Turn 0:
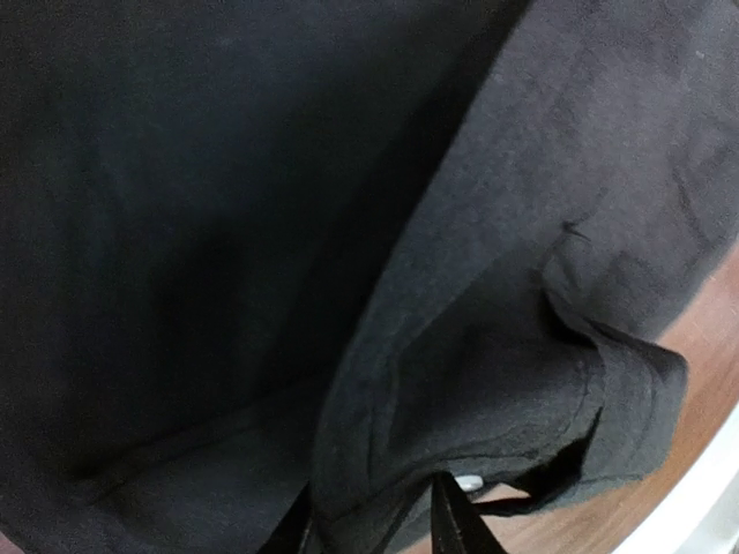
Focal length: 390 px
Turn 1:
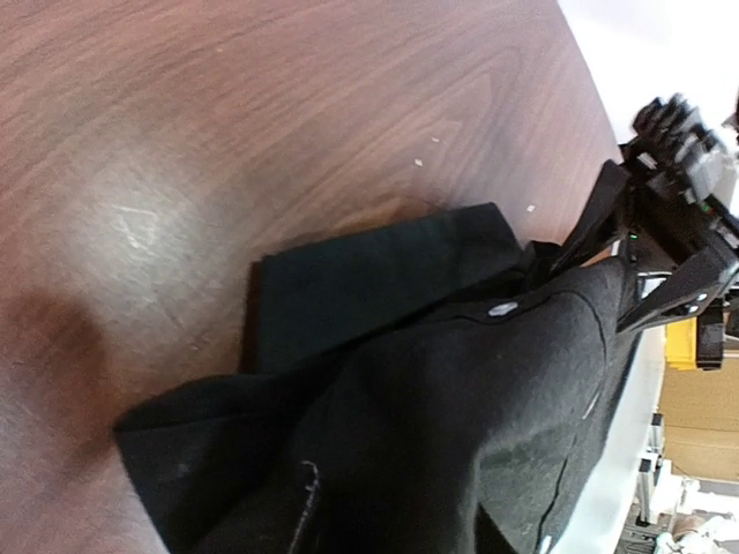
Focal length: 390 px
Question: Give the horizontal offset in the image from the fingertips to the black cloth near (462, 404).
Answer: 1.9 centimeters right.

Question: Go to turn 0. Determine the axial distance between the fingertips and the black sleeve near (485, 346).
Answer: 3.5 centimeters.

